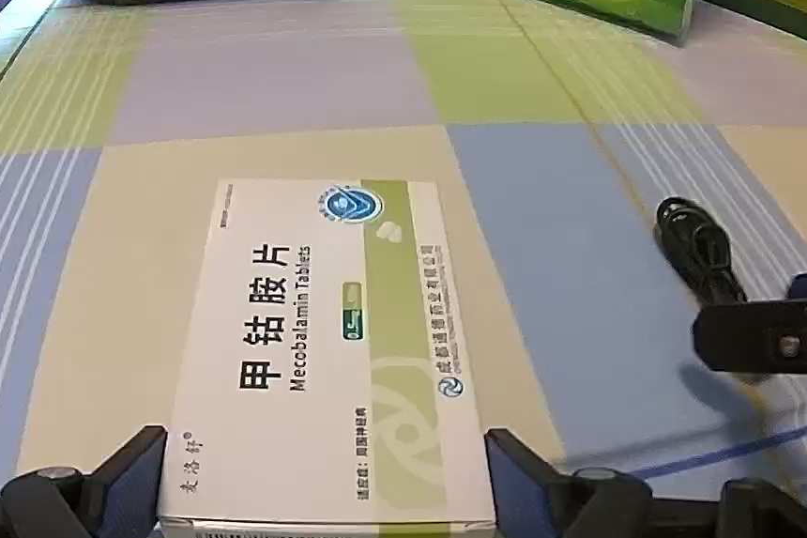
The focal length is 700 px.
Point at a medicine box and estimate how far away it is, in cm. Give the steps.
Pixel: (333, 360)
Endpoints: (178, 373), (471, 373)
Size in the image = 471 - 178 = 293 px
True size ≈ 6.5 cm
Depth = focal length * true size / size in the image = 700 * 6.5 / 293 = 15.5 cm
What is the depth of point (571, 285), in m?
0.228
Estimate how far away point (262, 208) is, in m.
0.195
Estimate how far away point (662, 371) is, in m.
0.200
